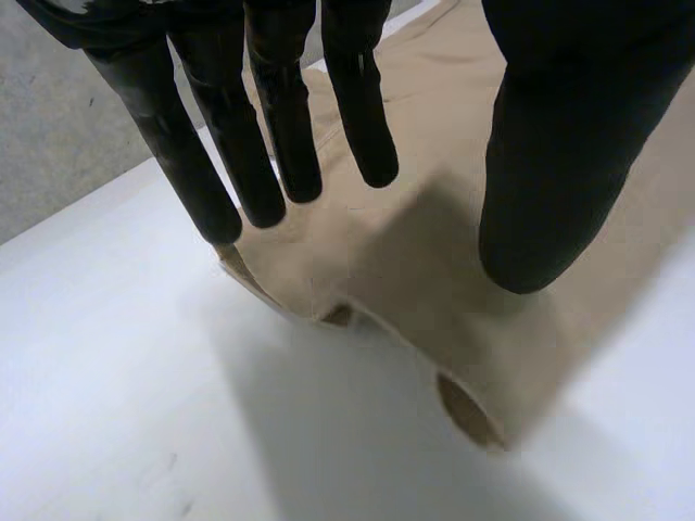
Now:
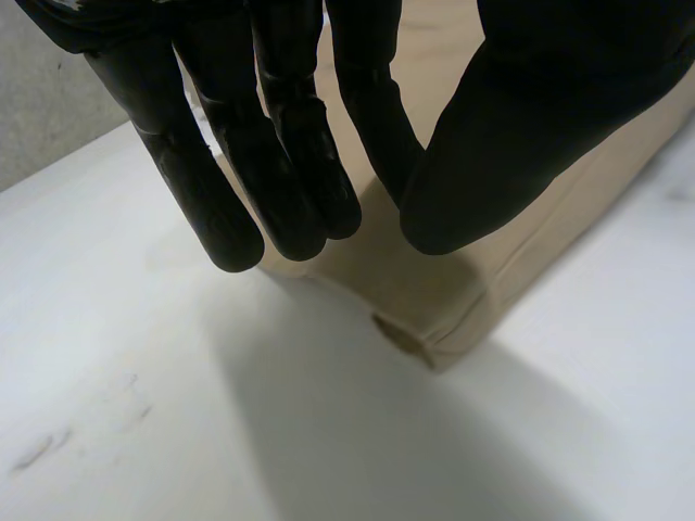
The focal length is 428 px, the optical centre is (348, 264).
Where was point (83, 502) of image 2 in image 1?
out of view
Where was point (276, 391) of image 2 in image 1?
[345, 489]
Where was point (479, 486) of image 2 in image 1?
out of view
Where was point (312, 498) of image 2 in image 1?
out of view
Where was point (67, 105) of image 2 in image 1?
[97, 140]
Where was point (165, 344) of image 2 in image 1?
[207, 417]
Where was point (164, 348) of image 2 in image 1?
[206, 422]
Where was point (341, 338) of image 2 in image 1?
[419, 422]
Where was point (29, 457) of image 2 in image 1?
out of view
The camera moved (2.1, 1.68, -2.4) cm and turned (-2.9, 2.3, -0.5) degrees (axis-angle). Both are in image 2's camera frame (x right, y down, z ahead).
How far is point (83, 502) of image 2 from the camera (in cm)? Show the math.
Same point in image 1: out of view, so can't triangulate
Estimated depth ≈ 15.7 cm
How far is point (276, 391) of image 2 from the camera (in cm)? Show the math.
Same point in image 1: (345, 489)
Lens distortion: small
Corrected for the turn = (345, 489) rotated by (2.9, -2.3, 0.5) degrees = (326, 462)
Shift in y = 462 − 391 = 71 px
Pixels from centre = 462 − 264 = 198 px
Depth = (focal length × move down − pixels from centre × move ahead) ÷ shift = (428 × 1.68 − 198 × (-2.4)) ÷ 71 = (719.04 − (-475.2)) ÷ 71 = 1194.24 ÷ 71 = 16.8 cm
